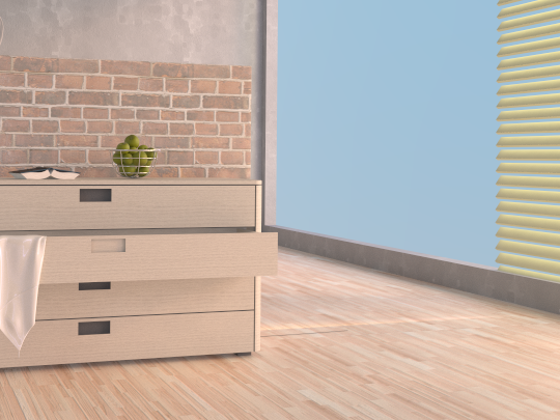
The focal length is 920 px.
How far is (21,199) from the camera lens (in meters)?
2.89

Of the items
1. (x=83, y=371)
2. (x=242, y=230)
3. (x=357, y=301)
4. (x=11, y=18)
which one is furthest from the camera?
(x=11, y=18)

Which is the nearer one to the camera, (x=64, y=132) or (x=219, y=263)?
(x=219, y=263)

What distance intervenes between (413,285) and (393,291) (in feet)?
0.93

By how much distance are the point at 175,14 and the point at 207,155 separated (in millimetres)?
3932

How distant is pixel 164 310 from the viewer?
3091mm

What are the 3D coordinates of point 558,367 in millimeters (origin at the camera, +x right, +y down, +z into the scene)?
(925, 522, 3173)

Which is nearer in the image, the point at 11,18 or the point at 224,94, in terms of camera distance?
the point at 224,94

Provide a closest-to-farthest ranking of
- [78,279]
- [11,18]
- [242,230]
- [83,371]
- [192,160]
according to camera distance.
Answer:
[78,279] → [83,371] → [242,230] → [192,160] → [11,18]

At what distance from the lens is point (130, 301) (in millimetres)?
3045

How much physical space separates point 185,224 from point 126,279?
36cm

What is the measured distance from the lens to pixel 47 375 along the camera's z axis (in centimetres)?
289

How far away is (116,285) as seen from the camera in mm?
3022

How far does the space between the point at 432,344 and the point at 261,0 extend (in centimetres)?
465

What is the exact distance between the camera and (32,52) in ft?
22.4

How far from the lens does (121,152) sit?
10.5 feet

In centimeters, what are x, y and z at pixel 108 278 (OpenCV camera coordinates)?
(-52, 21, 280)

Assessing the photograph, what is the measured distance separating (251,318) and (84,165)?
2.81ft

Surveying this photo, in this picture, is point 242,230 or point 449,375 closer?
point 449,375

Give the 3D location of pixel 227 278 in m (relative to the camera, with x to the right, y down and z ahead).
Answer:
(-0.18, 0.23, 3.17)

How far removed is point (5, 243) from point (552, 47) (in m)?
2.74

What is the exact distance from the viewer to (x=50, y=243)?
272 centimetres

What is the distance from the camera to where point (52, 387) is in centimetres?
275
